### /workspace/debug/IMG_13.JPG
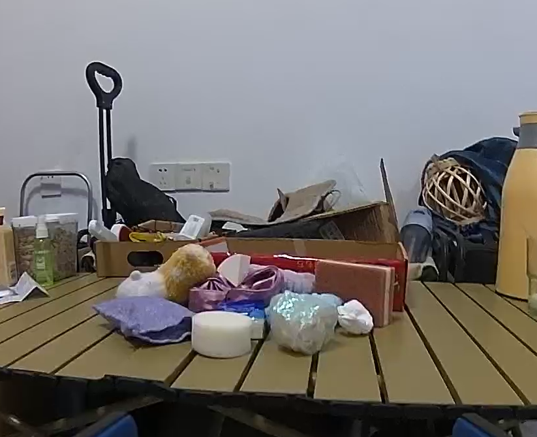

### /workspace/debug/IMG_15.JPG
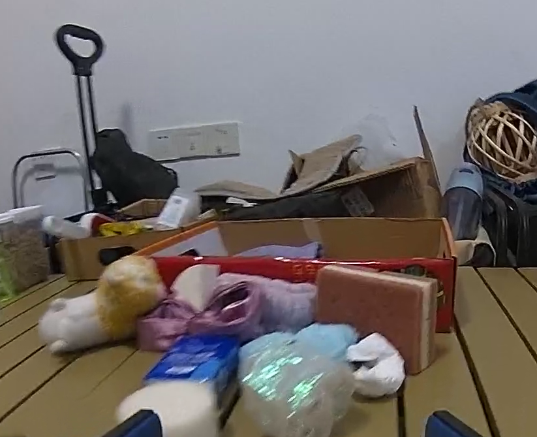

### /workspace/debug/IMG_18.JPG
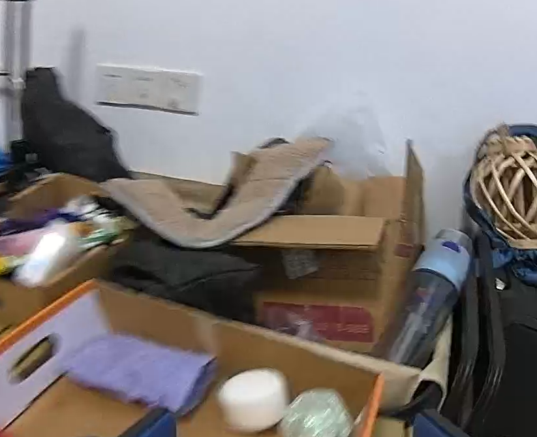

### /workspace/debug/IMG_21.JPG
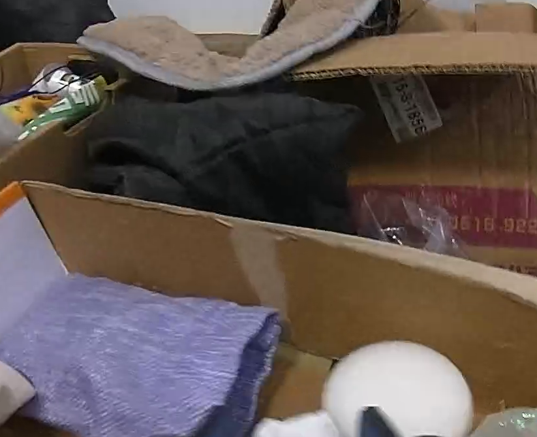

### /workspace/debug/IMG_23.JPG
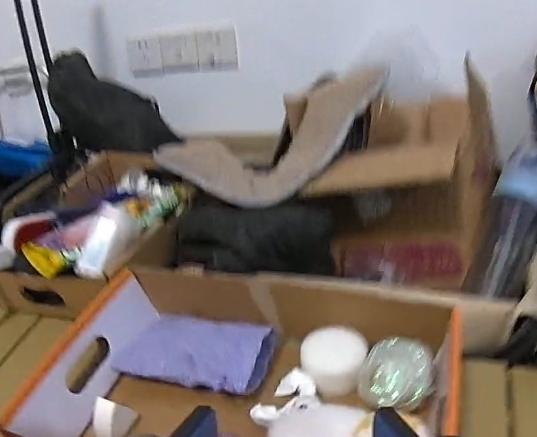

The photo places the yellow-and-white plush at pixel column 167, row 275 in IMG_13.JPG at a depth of 622mm.
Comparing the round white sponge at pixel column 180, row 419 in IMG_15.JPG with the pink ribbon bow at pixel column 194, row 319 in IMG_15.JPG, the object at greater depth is the pink ribbon bow.
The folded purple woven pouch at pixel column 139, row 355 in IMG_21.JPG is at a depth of 187mm.
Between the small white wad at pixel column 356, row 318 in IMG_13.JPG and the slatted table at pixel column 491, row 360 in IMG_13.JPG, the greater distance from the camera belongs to the small white wad.
